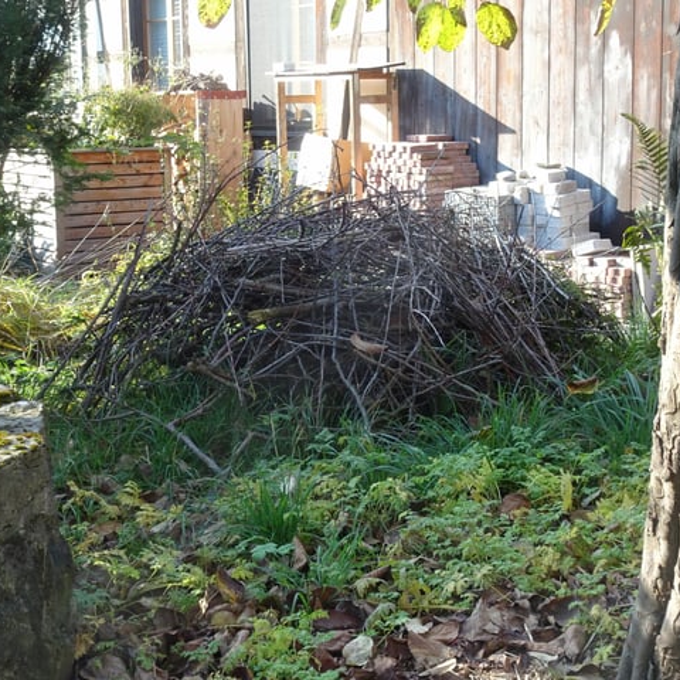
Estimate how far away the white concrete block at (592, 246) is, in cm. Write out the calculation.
Edge pixels: (571, 250), (612, 242)
Physical size ≈ 34.3 cm
Size in pixels = sqrt((612 - 571)^2 + (250 - 242)^2) = 42 px
Focal length ≈ 1130 px
Depth = focal length * physical size / size in pixels = 1130 * 34.3 / 42 = 922.8 cm
